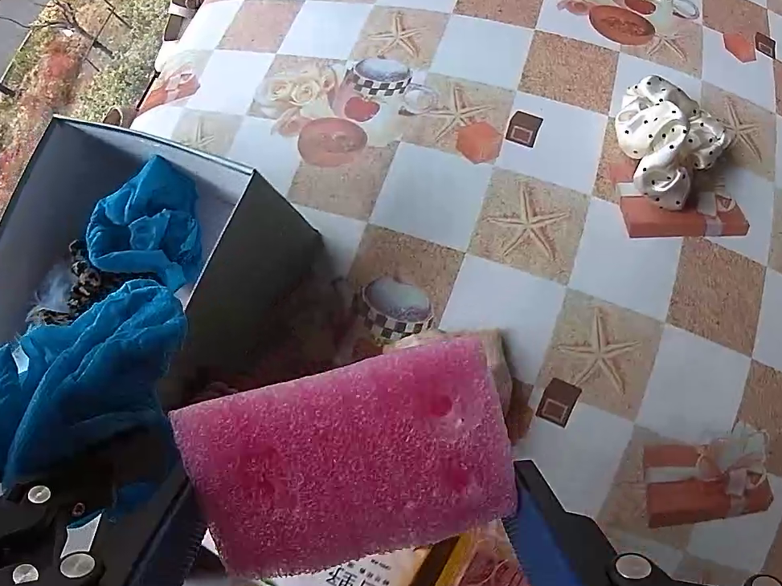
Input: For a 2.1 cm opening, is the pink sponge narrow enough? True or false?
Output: False.
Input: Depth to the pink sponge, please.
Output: 10.1 cm.
